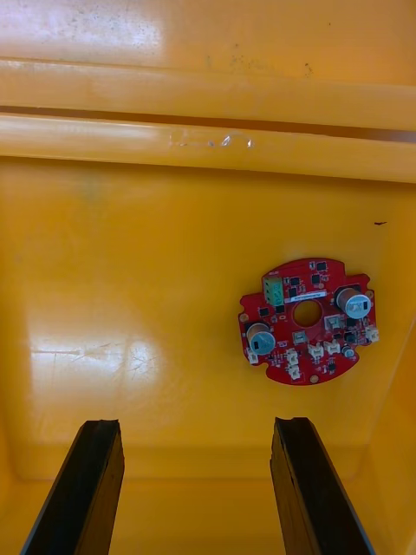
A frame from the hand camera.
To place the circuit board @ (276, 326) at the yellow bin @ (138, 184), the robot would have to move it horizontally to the left in the image.
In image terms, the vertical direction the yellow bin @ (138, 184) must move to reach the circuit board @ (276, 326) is down.
